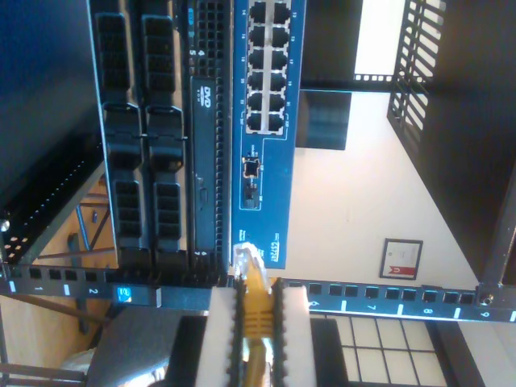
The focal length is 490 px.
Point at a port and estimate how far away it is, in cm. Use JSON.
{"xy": [251, 163], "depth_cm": 34.8}
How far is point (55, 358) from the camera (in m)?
2.32
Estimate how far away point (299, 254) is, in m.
3.37
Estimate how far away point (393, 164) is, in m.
2.97
